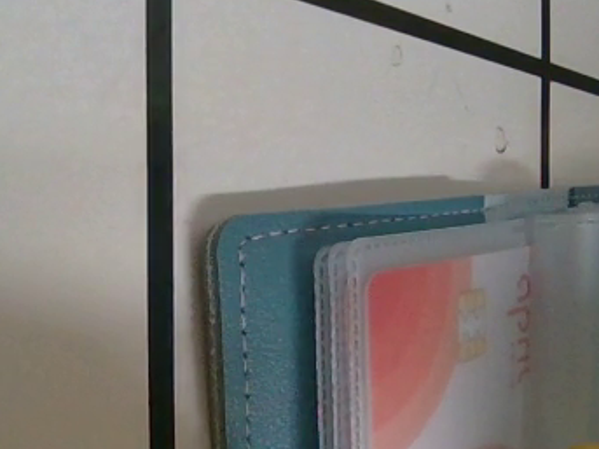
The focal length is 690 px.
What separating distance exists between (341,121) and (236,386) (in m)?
0.046

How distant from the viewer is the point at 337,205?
110 mm

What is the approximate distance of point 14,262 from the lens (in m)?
0.074

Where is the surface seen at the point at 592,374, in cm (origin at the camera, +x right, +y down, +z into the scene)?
(5.9, 3.0, 14.2)

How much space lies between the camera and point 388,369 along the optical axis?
0.099 meters

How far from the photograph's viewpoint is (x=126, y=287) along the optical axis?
84 millimetres

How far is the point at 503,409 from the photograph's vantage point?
121 mm

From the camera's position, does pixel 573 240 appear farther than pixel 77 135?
Yes

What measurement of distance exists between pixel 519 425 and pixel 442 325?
3.2 centimetres

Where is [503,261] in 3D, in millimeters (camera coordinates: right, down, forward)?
(35, 7, 122)

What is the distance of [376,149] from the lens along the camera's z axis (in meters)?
0.117

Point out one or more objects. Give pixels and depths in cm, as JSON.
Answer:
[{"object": "teal card holder", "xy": [273, 359], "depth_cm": 9.1}]

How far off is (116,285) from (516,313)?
7.4cm

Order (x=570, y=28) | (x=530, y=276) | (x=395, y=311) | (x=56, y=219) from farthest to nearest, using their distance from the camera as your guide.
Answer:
(x=570, y=28), (x=530, y=276), (x=395, y=311), (x=56, y=219)

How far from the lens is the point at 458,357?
11.1cm

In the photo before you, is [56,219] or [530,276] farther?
[530,276]

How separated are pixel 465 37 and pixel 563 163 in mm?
44

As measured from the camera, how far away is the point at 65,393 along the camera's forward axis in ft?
0.254
